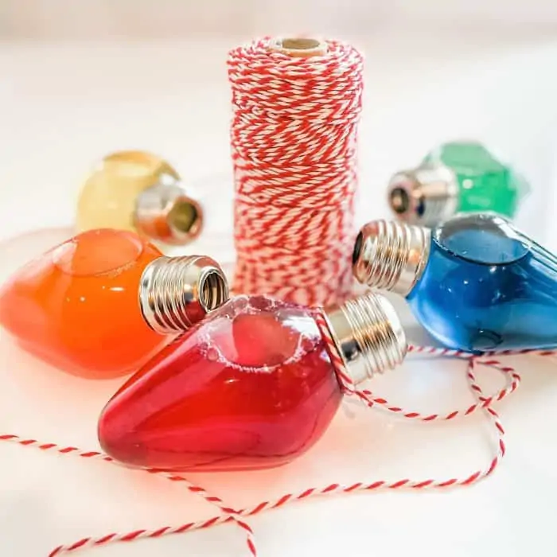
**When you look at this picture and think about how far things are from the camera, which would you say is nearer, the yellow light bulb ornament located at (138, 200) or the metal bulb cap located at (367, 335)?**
The metal bulb cap.

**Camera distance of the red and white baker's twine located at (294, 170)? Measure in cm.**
47.6 centimeters.

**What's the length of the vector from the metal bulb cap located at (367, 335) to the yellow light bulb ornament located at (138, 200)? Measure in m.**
0.146 meters.

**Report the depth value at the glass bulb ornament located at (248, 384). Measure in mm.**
427 millimeters.

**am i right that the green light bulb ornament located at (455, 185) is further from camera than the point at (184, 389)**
Yep.

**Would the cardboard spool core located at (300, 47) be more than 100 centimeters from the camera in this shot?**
Nope.

